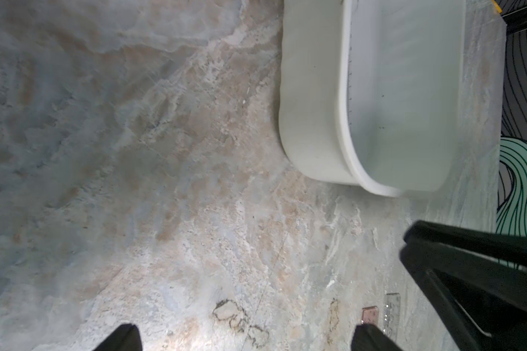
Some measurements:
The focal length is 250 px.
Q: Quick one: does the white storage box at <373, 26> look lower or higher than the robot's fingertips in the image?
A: higher
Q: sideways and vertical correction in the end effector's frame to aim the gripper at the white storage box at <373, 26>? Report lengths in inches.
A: right: 5.1 inches / up: 4.7 inches
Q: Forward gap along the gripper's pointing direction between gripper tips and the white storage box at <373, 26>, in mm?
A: 235 millimeters
